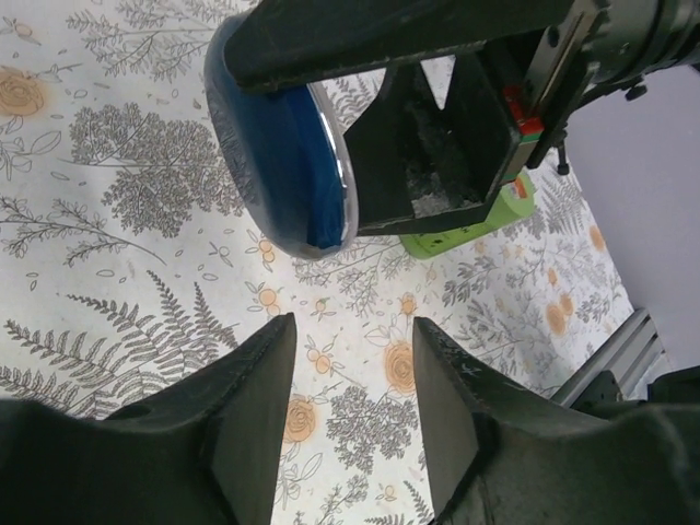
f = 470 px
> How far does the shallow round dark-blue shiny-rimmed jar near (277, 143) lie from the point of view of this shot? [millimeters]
Maybe 115 mm.
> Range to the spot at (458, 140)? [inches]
Depth: 7.4 in.
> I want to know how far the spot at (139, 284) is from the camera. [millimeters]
About 269 mm from the camera.
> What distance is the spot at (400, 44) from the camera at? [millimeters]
102 mm, roughly.
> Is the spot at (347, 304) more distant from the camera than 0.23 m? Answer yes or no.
Yes.
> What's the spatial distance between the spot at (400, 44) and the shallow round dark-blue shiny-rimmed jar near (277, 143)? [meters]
The distance is about 0.036 m.
